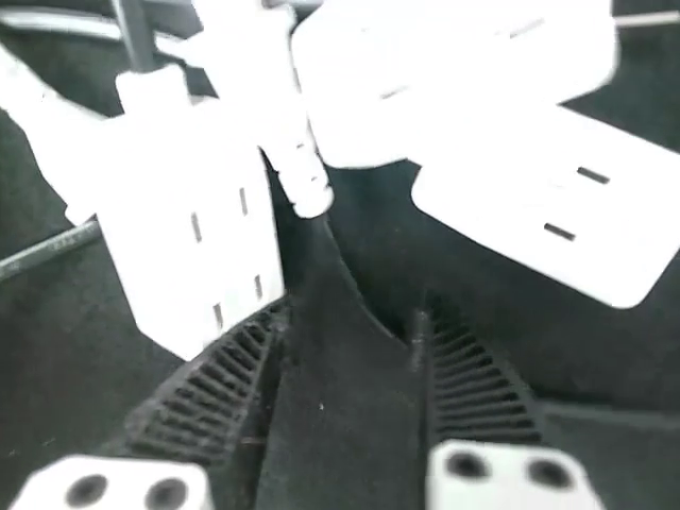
- The spot at (179, 312) and the spot at (526, 472): which is further from the camera?
- The spot at (179, 312)
- If you stretched a string from the plug seen at (270, 96) straight to the spot at (526, 472), how long would it be?
- 78 millimeters
- Depth-wise, the plug seen at (270, 96) or the spot at (350, 347): which comes first?
- The plug seen at (270, 96)
- Can you measure the spot at (333, 162) to the spot at (396, 30)?
- 26 millimeters
- depth of the spot at (196, 415)
- 90 millimeters
- Give the depth of the spot at (333, 162) relative to the camera.
- 95 millimeters
- distance camera the spot at (370, 99)
- 87 millimeters
- the depth at the spot at (396, 30)?
- 81 millimeters
